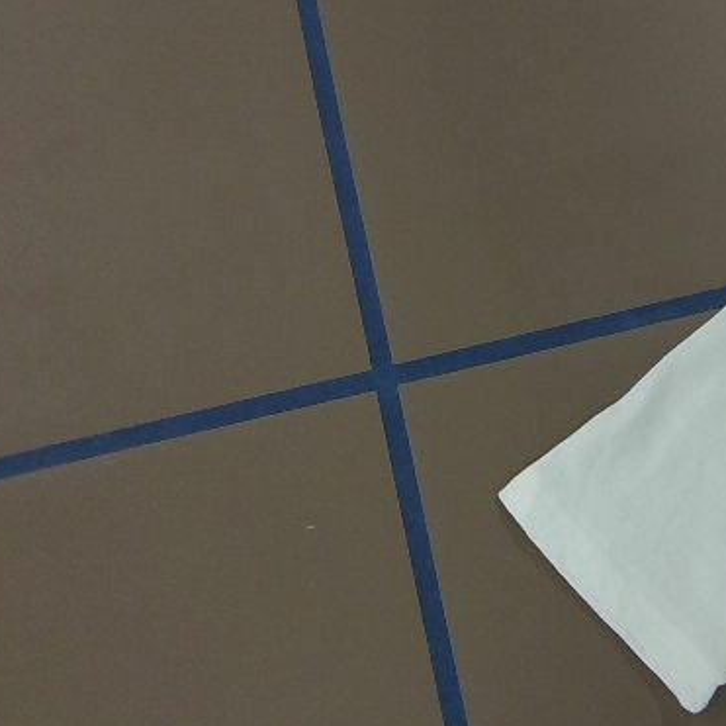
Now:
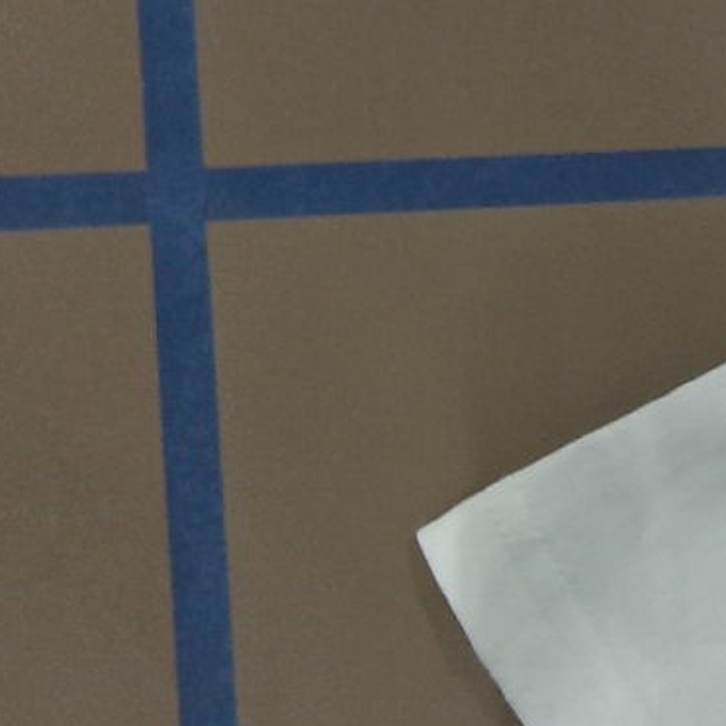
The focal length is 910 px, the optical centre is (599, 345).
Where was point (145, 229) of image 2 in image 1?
[374, 393]
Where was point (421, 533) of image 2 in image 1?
[499, 493]
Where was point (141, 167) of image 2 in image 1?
[369, 368]
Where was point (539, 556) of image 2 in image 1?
[548, 495]
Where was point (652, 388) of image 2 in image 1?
[584, 420]
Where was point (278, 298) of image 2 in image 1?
[429, 410]
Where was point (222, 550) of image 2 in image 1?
[422, 513]
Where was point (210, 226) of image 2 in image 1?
[399, 386]
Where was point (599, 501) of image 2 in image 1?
[569, 469]
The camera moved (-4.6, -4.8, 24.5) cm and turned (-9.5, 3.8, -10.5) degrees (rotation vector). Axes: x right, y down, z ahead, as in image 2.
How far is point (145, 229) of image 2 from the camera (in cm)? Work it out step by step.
In image 1: (374, 393)
Lens distortion: small
Corrected for the turn = (374, 393) rotated by (9.5, -3.8, 10.5) degrees = (316, 193)
Shift in x = 316 - 145 = 171 px
Pixels from centre = 316 - 599 = -283 px
Depth = (focal length · move right - pixels from centre · move ahead) / shift = (910 · (-4.6) - (-283) · 24.5) / 171 = (-4186 - (-6933.5)) / 171 = 2747.5 / 171 = 16.1 cm
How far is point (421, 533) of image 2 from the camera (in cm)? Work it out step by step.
In image 1: (499, 493)
Lens distortion: small
Corrected for the turn = (499, 493) rotated by (9.5, -3.8, 10.5) degrees = (427, 316)
Shift in y = 316 - 533 = -217 px
Pixels from centre = 316 - 345 = -29 px
Depth = (focal length · move down - pixels from centre · move ahead) / shift = (910 · (-4.8) - (-29) · 24.5) / (-217) = (-4368 - (-710.5)) / (-217) = -3657.5 / (-217) = 16.9 cm
